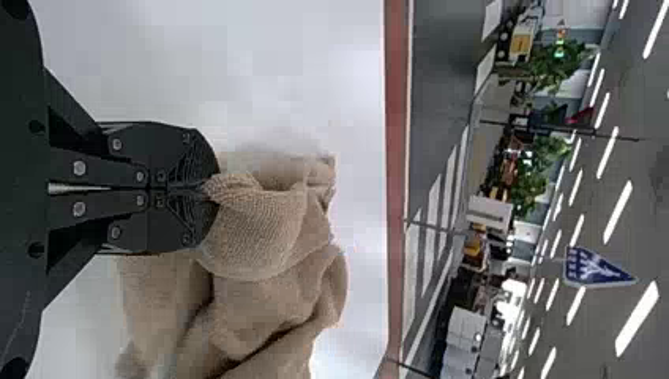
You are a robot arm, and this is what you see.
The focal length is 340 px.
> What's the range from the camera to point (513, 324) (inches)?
354.5 inches
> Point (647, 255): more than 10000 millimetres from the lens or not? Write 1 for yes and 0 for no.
0
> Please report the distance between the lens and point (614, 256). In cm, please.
544.3 centimetres
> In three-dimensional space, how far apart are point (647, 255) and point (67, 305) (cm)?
601.7 centimetres
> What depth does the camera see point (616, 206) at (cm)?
586.1 centimetres
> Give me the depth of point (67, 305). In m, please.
0.209 metres
